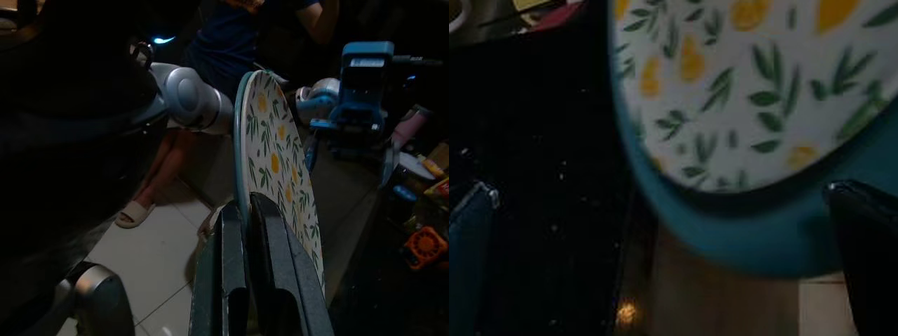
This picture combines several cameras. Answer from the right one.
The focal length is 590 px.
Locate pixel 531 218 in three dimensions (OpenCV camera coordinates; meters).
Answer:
(-0.090, 0.032, 0.371)

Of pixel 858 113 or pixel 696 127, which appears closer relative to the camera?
pixel 858 113

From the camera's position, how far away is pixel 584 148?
1.262 ft

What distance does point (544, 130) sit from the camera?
1.336 feet

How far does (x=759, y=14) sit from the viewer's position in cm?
17.0

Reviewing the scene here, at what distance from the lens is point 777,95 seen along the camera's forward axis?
15.5 centimetres

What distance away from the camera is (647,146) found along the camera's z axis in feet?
0.704

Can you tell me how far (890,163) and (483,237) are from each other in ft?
0.259

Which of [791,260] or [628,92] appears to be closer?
[791,260]

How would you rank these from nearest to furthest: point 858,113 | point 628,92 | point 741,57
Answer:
point 858,113 < point 741,57 < point 628,92

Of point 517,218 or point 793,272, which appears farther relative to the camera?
point 517,218

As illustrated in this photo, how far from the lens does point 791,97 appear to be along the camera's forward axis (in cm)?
14.9

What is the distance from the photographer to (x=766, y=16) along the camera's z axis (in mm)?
167

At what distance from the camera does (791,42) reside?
153 millimetres

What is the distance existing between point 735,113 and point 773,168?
0.029 meters

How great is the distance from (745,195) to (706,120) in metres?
0.035

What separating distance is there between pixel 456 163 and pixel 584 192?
122 mm

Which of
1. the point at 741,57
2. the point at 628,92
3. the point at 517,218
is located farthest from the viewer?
the point at 517,218

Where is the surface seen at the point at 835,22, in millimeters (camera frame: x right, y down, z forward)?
(38, -34, 138)

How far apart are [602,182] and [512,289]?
84 mm

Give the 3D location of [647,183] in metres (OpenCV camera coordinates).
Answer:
(-0.010, 0.005, 0.213)

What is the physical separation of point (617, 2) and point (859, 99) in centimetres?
15.7

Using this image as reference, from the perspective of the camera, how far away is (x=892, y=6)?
0.119m
